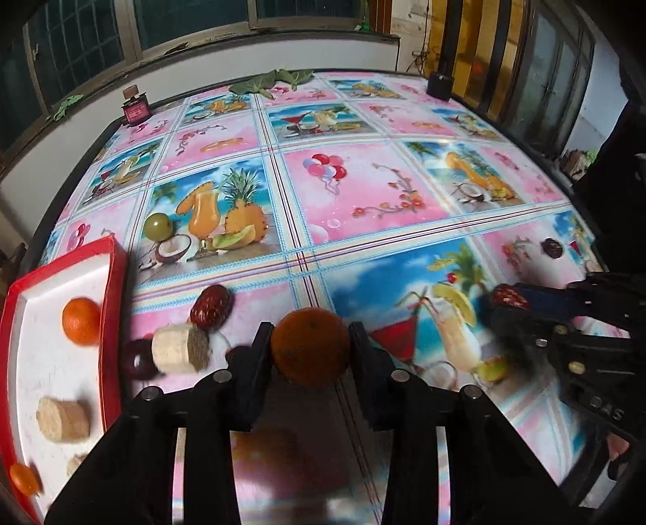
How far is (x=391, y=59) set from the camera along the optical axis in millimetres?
1007

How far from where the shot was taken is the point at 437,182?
0.220 meters

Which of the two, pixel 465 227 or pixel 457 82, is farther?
pixel 457 82

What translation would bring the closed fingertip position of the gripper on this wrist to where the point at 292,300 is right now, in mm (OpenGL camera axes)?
(-11, 13, -21)

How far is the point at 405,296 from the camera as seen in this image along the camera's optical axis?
0.151 m

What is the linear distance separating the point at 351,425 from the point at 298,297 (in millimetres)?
83

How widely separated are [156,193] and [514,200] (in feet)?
1.328

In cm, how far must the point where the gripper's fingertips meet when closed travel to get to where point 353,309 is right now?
3.2

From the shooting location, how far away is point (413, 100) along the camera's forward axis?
37.8 centimetres

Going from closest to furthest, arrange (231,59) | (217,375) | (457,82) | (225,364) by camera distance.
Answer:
(217,375), (225,364), (231,59), (457,82)

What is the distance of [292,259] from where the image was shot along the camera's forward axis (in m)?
0.169

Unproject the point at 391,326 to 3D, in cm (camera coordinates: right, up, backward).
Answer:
(4.9, -3.7, -14.0)

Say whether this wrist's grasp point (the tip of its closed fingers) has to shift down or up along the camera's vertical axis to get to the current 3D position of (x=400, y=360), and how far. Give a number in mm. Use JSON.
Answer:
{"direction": "down", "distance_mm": 20}

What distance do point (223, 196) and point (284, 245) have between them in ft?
0.269

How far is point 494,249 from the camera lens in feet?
0.567

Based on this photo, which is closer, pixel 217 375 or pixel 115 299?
pixel 217 375

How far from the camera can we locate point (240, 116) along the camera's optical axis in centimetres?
32.1

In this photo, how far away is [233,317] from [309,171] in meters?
0.152

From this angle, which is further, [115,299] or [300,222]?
[300,222]

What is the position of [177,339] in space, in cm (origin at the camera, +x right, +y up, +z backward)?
(-6.8, -3.8, -11.1)

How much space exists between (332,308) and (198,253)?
10.7 centimetres

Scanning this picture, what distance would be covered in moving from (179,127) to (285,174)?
0.828ft

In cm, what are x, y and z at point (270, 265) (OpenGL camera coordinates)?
(-2.7, -0.1, -16.6)

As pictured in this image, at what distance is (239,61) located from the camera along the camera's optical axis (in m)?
0.857

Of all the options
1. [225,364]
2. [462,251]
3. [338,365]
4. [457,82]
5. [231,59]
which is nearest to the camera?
[338,365]

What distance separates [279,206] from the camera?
0.198 metres

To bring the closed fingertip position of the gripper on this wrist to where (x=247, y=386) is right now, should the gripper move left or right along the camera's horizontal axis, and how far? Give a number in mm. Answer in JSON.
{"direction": "left", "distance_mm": 21}
